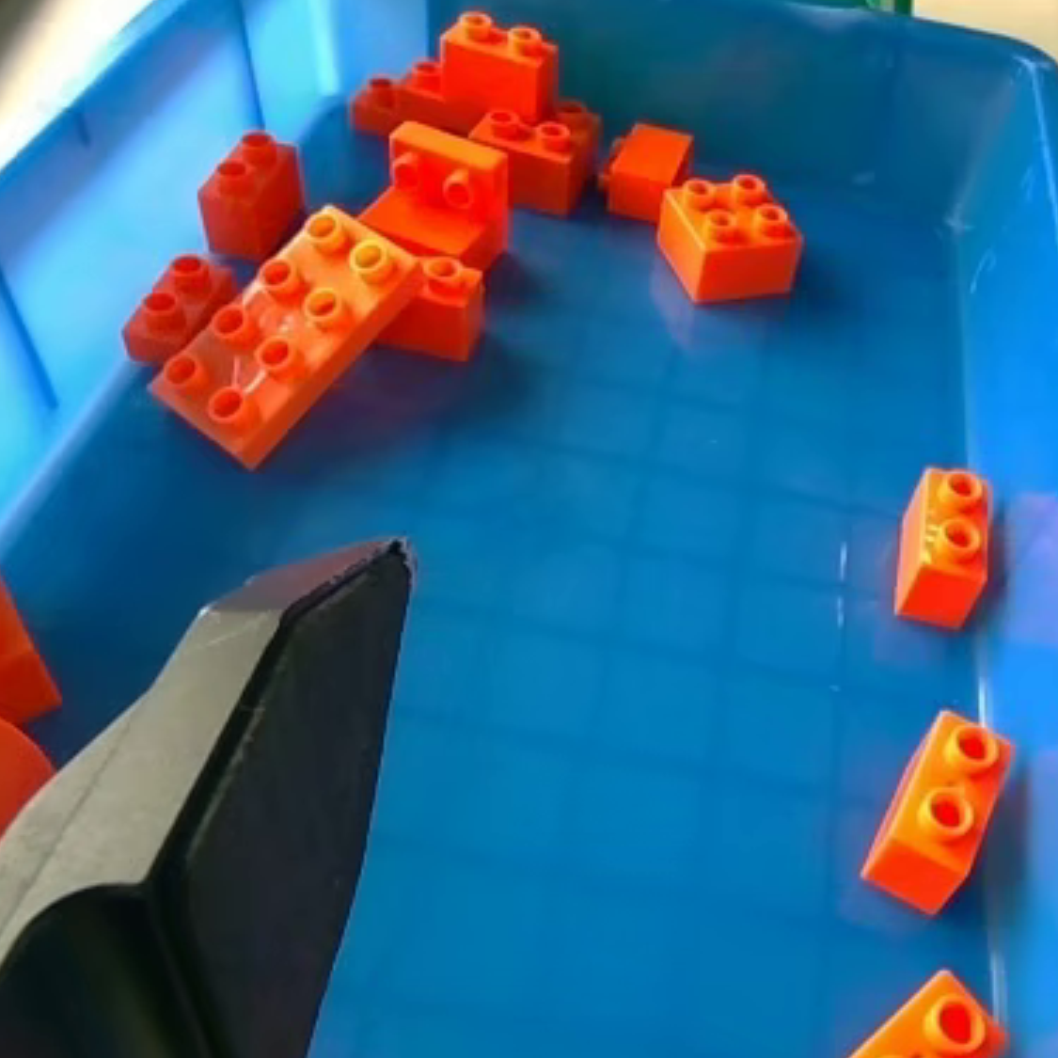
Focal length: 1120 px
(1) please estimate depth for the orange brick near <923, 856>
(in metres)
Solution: 0.19m
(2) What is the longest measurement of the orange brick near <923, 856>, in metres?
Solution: 0.03m
